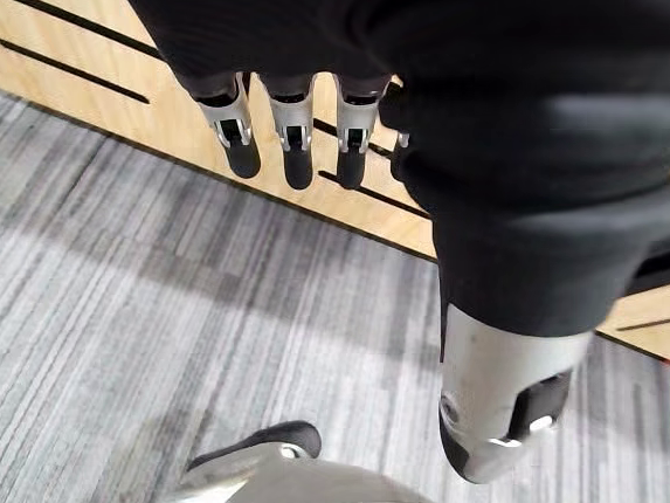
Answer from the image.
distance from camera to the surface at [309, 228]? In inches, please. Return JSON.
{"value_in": 27.9}
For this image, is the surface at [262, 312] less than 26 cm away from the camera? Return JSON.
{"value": false}
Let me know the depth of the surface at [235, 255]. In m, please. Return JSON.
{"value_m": 0.649}
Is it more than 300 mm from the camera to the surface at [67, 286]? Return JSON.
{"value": true}
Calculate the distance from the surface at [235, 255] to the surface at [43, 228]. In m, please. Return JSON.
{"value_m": 0.302}
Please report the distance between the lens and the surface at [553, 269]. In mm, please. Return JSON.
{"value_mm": 62}
